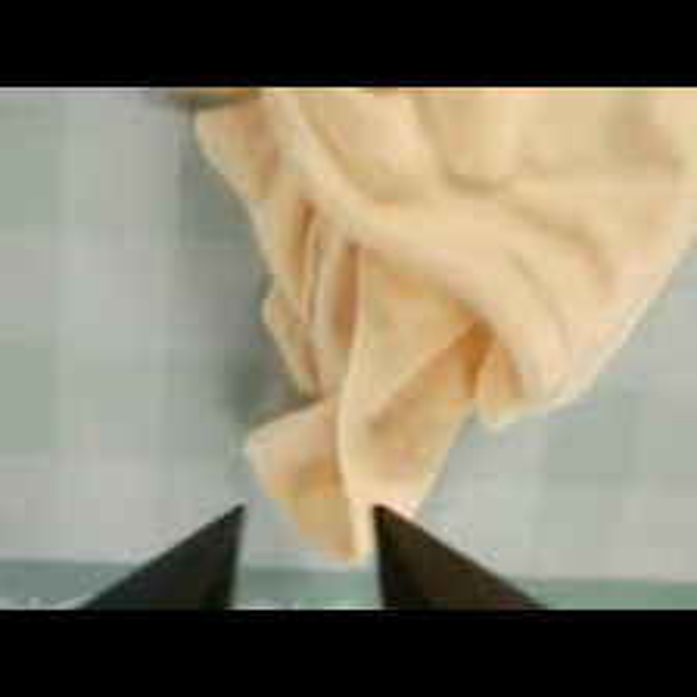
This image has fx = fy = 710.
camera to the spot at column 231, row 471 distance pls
29.7 cm
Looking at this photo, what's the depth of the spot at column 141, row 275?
27.8 cm
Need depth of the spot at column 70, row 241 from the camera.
27.2 cm
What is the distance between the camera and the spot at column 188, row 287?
28.1 cm
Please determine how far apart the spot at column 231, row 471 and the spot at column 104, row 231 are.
10.8 cm
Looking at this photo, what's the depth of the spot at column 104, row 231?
27.2 cm
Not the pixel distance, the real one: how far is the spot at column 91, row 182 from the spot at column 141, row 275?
3.9 cm
